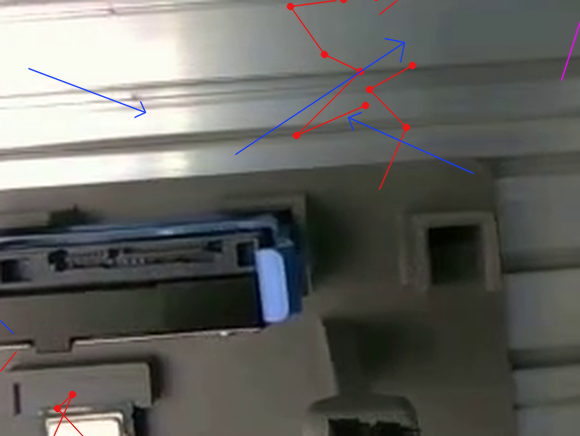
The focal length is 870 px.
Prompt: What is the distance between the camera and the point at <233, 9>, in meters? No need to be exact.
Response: 0.36

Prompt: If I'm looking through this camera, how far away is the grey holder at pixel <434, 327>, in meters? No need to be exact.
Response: 0.36

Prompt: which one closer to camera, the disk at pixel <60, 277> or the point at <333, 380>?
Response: disk at pixel <60, 277>

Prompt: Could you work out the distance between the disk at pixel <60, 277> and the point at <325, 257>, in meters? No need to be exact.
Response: 0.16

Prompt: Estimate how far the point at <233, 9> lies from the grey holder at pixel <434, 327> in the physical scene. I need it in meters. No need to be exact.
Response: 0.16

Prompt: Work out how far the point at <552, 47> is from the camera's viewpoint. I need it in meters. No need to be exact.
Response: 0.36

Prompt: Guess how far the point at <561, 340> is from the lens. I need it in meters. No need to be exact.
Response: 0.36

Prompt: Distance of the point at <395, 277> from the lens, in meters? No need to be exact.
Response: 0.36

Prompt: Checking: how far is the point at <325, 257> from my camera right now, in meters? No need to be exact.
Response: 0.36

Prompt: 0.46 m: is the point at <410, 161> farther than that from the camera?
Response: Nope.

